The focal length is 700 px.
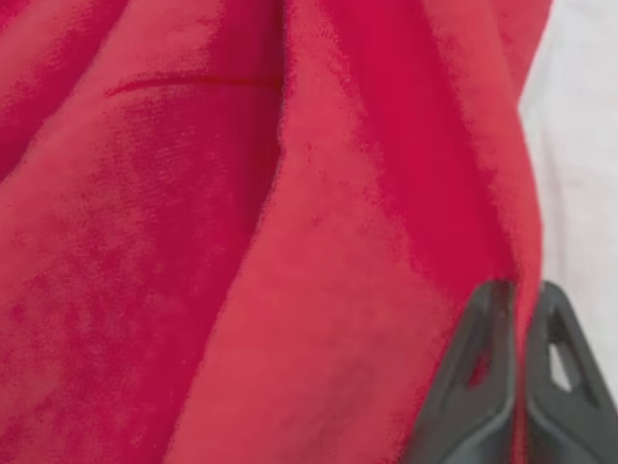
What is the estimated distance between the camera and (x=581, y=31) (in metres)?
0.137

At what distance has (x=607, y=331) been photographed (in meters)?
0.112

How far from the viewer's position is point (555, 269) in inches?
4.61

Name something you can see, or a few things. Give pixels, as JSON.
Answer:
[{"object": "garment", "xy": [86, 205]}]

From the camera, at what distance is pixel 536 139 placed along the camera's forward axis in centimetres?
12.7
